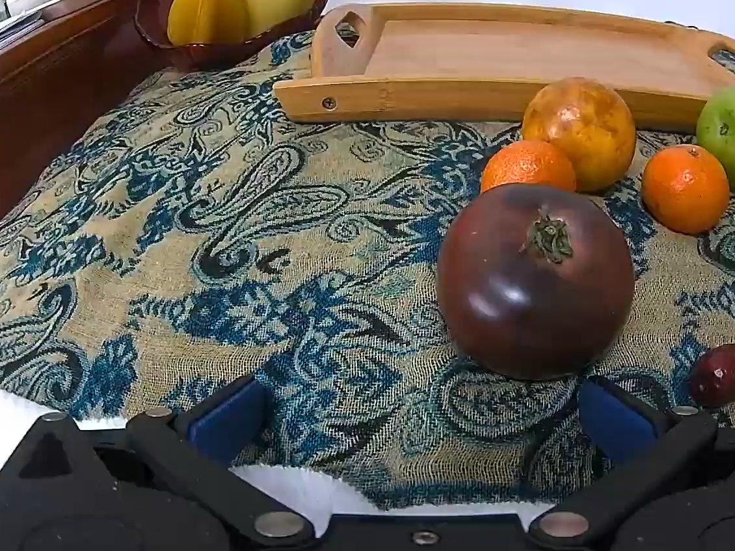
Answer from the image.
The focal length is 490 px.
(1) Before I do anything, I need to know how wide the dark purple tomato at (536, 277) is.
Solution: 62mm.
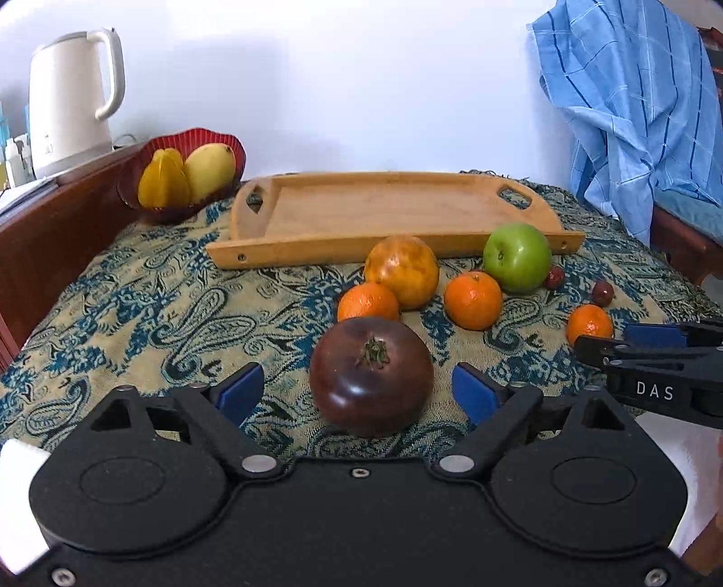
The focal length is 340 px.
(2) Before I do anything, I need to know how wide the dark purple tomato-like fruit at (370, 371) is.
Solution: 62mm.
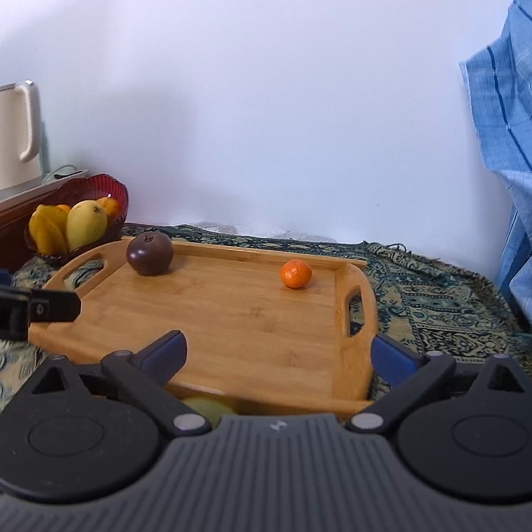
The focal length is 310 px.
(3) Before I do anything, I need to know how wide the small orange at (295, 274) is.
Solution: 36mm.
